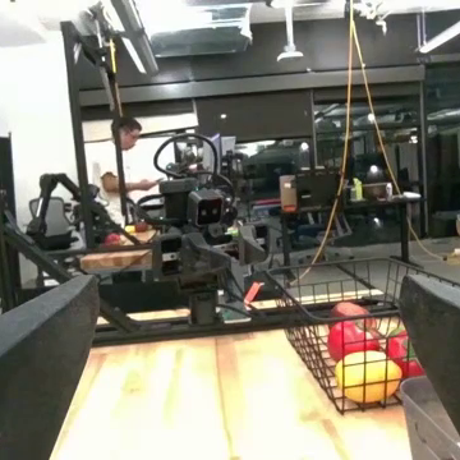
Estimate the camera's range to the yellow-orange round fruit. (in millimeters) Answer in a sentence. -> The yellow-orange round fruit sits 487 mm from the camera.
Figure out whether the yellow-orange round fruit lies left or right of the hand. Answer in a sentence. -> To reach the yellow-orange round fruit, the hand has to go right.
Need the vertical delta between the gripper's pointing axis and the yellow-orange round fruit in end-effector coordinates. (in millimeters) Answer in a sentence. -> From the hand camera's perspective, the yellow-orange round fruit is offset from the gripper centerline by 274 mm down.
